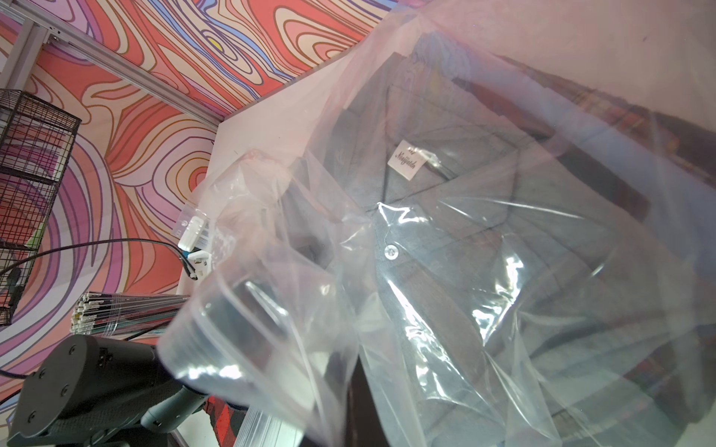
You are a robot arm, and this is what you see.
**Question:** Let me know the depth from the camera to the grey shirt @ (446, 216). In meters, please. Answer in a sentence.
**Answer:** The range from the camera to the grey shirt @ (446, 216) is 0.197 meters.

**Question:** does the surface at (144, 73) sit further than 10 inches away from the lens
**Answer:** yes

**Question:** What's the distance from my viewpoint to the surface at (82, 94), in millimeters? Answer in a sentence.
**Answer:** The camera sees the surface at (82, 94) at a depth of 591 millimeters.

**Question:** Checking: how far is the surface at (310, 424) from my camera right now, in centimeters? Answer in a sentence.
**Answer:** The z-distance from the camera to the surface at (310, 424) is 6.4 centimeters.

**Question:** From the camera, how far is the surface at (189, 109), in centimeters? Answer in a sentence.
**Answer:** The camera sees the surface at (189, 109) at a depth of 74.3 centimeters.

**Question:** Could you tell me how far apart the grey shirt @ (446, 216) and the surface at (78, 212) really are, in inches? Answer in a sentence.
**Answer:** The vector from the grey shirt @ (446, 216) to the surface at (78, 212) has a length of 31.8 inches.

